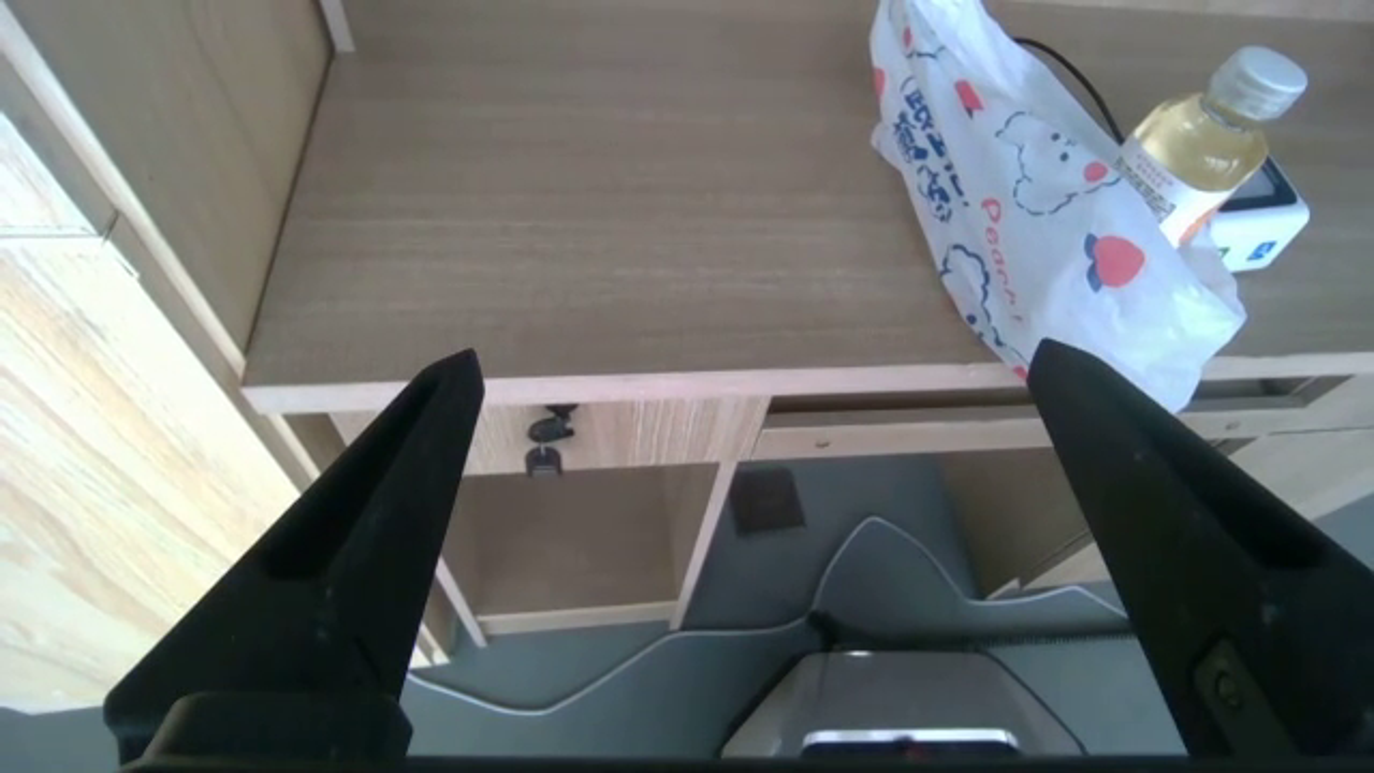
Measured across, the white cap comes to 40 millimetres.
